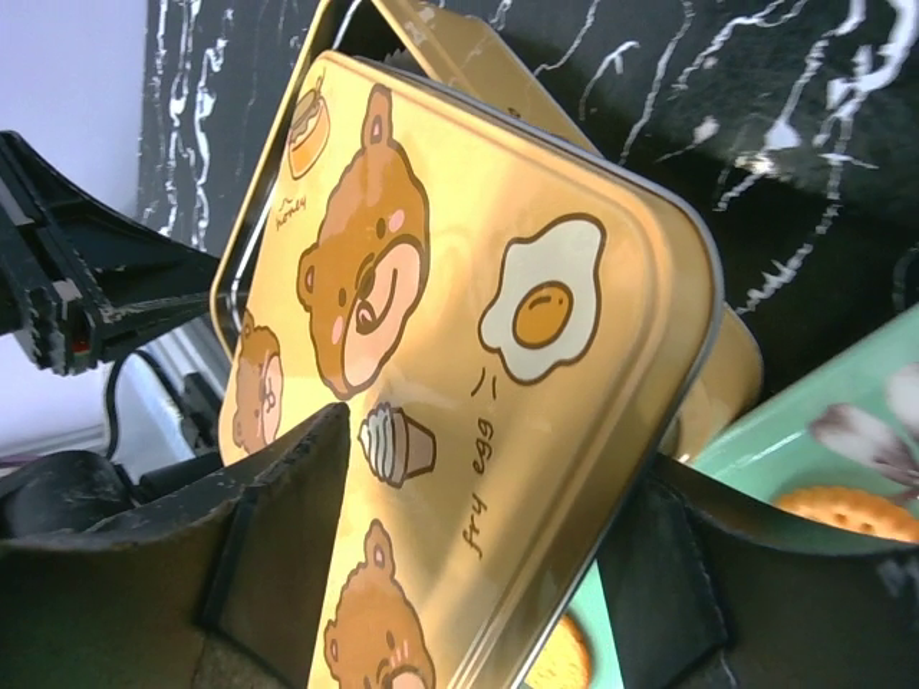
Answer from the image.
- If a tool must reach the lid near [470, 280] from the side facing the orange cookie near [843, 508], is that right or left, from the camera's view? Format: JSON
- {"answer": "right"}
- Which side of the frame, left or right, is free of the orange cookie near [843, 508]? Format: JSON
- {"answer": "left"}
